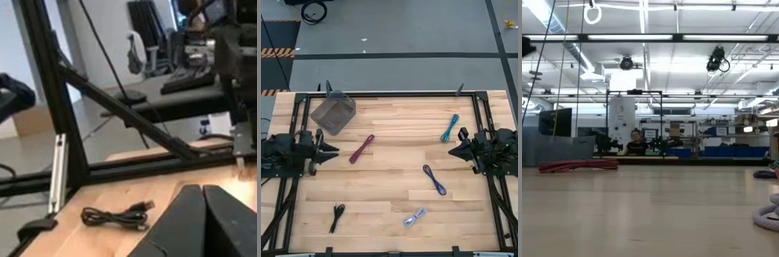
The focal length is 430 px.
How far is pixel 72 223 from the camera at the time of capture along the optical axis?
26.59 inches

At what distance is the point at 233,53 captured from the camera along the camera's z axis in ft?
1.708

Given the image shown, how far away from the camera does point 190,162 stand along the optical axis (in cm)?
76.9

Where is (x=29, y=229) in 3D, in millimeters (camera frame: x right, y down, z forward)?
(-151, 158, 682)

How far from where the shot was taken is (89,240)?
599 millimetres

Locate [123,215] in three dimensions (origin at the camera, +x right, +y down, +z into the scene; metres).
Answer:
(-0.005, 0.125, 0.621)

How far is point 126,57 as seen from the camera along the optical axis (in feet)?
17.792

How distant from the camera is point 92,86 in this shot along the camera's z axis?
799 mm

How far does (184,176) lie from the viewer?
0.744 m

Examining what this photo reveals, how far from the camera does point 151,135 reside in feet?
2.626

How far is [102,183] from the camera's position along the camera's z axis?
820 millimetres

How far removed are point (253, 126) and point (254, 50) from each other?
232 millimetres

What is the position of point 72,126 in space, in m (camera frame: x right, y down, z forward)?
(-0.102, -0.004, 0.814)
